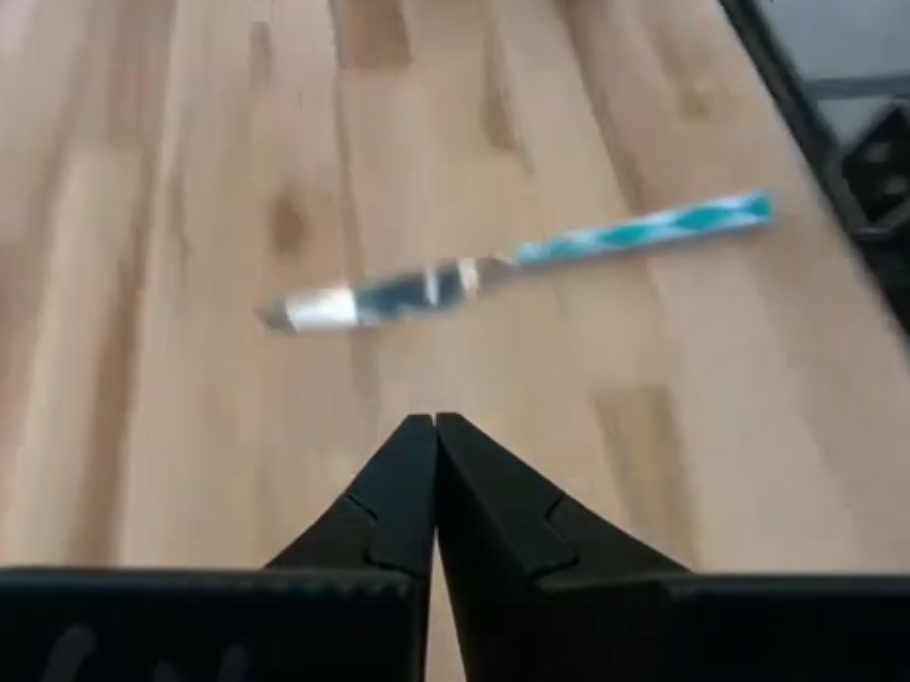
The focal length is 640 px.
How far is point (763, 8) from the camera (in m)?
0.358
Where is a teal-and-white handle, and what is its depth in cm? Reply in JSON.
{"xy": [734, 213], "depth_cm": 28.0}
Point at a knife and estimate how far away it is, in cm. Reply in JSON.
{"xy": [358, 305], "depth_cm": 27.2}
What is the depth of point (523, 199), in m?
0.297
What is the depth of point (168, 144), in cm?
31.9
